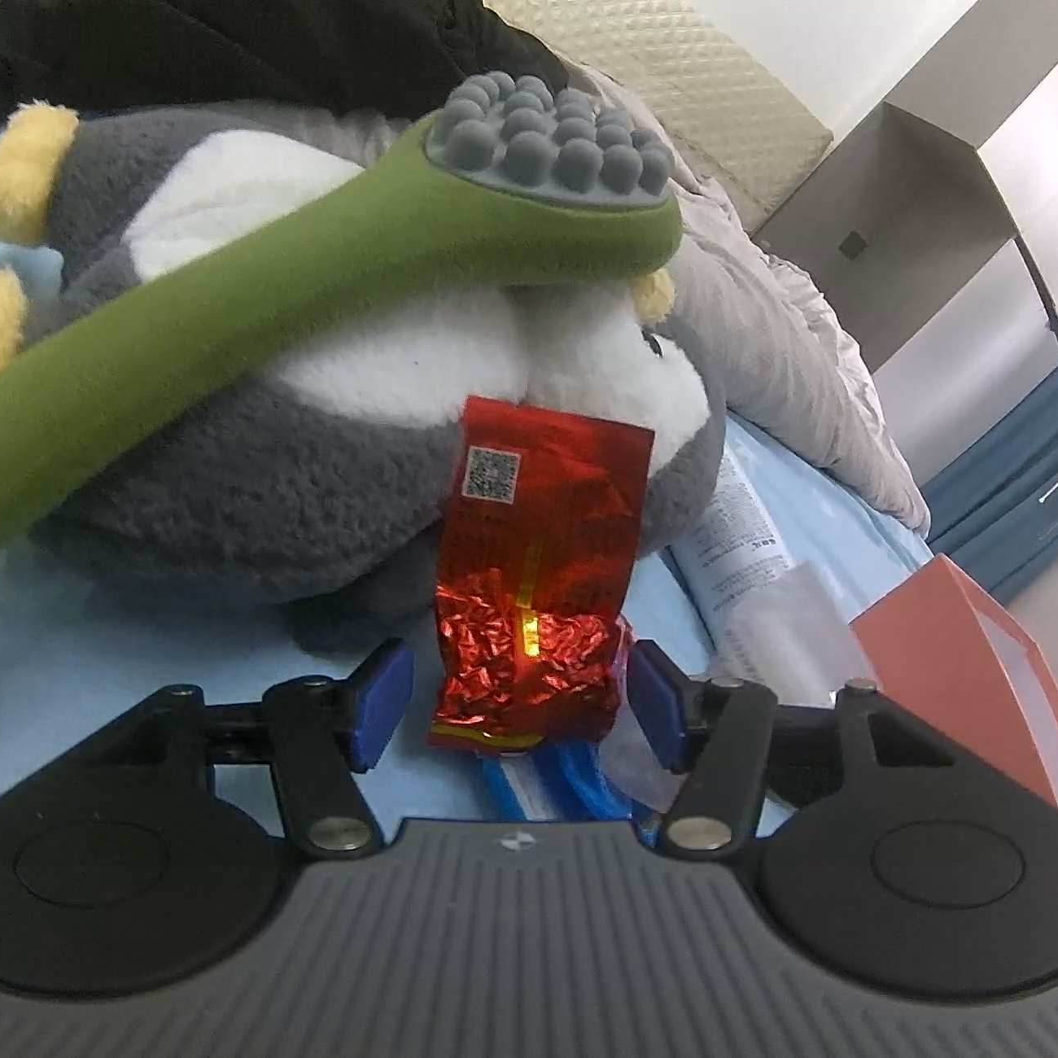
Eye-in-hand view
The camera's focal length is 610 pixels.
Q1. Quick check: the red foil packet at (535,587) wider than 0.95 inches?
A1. yes

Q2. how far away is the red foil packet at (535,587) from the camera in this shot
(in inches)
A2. 6.1 inches

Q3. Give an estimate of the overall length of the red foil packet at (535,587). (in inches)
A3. 3.4 inches

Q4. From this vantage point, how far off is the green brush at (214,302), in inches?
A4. 3.6 inches

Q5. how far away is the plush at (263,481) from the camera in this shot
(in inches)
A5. 4.3 inches

